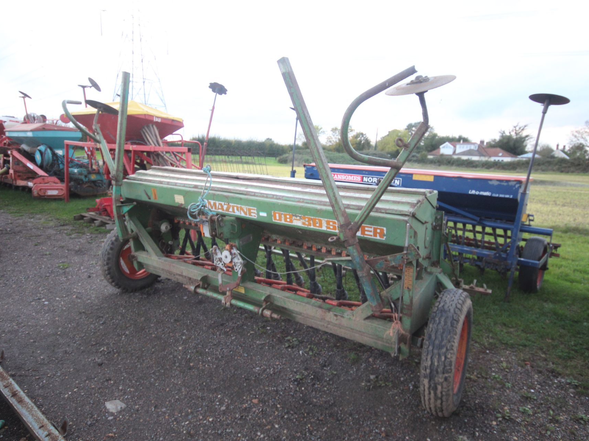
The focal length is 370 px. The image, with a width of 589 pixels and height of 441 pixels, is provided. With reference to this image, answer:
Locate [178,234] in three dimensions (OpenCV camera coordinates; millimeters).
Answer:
(-1435, 176, 4553)

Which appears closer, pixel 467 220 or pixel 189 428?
pixel 189 428

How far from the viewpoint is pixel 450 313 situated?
7.76 ft

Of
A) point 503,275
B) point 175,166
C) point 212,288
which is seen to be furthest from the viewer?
point 175,166

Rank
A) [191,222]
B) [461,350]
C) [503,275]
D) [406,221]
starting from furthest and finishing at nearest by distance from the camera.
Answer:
1. [503,275]
2. [191,222]
3. [461,350]
4. [406,221]

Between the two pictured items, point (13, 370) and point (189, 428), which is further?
point (13, 370)

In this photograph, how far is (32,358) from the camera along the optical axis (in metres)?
3.27

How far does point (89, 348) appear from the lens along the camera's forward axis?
3.47m

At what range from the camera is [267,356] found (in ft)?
11.0

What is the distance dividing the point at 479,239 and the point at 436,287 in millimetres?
3616

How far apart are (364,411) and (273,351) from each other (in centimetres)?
103

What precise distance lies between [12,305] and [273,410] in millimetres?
3512

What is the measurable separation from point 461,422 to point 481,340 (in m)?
1.35

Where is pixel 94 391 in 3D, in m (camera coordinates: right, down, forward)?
(-1.56, 1.34, 2.87)

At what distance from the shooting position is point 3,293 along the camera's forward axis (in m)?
4.61

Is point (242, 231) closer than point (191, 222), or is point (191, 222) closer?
point (242, 231)

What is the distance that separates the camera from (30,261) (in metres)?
5.78

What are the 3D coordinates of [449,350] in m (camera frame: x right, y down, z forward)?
(0.97, 0.81, 2.28)

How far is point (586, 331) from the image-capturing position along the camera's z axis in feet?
12.8

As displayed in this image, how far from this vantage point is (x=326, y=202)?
8.77 feet

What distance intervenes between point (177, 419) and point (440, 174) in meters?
4.42

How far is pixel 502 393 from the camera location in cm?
292

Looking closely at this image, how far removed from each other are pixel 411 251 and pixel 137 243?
306 centimetres
